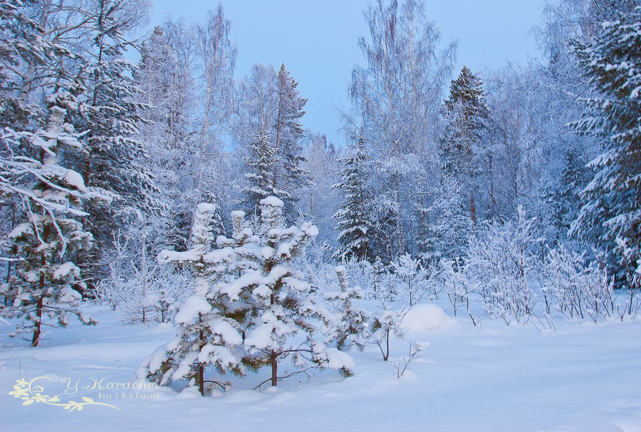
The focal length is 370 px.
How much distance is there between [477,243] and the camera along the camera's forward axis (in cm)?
824

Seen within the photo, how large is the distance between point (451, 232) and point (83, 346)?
1561cm

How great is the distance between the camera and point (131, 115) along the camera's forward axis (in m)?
13.0

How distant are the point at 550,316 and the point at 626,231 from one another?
383 cm

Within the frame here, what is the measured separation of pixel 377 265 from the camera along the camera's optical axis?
38.3 ft

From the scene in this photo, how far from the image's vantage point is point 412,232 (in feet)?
63.2

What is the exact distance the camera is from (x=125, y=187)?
1301 centimetres

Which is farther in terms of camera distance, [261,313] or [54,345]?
[54,345]

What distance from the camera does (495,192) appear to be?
70.8ft

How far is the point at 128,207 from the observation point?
12391mm

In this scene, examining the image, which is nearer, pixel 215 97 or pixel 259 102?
pixel 215 97

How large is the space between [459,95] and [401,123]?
10424 millimetres

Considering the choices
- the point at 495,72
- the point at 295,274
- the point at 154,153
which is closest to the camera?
the point at 295,274

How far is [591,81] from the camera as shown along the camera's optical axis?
8922 mm

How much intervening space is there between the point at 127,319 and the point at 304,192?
18968 mm

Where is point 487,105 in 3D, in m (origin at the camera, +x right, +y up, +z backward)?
(10.14, 6.71, -22.38)

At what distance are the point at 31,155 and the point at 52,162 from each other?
2.91 metres

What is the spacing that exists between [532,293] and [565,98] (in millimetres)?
9143

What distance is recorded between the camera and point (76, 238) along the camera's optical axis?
527 centimetres

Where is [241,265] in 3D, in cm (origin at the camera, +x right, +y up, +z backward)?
(-71, -45, -333)

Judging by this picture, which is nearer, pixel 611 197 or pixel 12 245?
pixel 12 245

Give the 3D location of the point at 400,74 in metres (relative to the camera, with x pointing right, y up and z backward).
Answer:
(3.43, 6.10, -15.84)

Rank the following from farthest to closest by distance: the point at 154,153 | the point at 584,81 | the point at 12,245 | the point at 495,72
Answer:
the point at 495,72 → the point at 154,153 → the point at 584,81 → the point at 12,245
